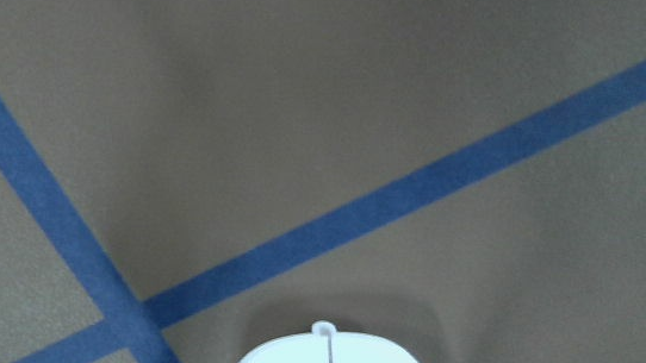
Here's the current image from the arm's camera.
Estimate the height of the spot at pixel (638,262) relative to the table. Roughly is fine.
about 0 cm
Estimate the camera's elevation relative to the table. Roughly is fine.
about 13 cm
